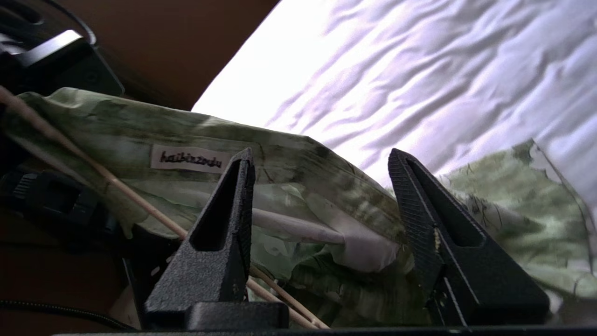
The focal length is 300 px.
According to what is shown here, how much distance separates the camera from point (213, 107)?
2.191 ft
